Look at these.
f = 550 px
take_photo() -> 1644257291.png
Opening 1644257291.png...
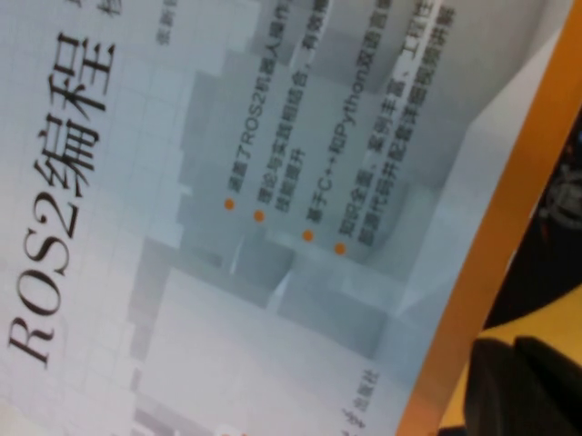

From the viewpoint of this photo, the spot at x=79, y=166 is 5.9 inches away.
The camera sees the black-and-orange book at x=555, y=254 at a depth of 5.2 inches.
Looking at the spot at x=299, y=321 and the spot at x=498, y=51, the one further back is the spot at x=299, y=321.
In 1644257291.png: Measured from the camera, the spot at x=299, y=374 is 5.4 inches away.
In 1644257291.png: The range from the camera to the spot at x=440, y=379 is 5.0 inches.
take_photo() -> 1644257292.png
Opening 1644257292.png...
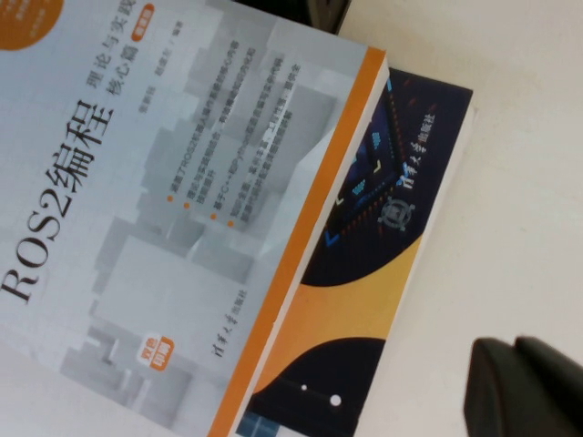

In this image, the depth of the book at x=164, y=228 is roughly 9.7 inches.
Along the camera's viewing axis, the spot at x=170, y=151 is 9.8 inches out.
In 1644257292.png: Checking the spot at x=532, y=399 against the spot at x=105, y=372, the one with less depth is the spot at x=532, y=399.
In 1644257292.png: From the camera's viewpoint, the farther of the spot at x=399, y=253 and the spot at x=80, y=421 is the spot at x=80, y=421.
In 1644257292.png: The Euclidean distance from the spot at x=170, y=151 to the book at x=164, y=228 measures 1.4 inches.
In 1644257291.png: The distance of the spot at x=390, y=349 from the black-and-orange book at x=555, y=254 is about 1.8 inches.
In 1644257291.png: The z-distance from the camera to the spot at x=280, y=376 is 5.5 inches.
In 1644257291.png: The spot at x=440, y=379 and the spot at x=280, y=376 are 1.5 inches apart.
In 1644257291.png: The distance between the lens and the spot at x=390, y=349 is 5.1 inches.
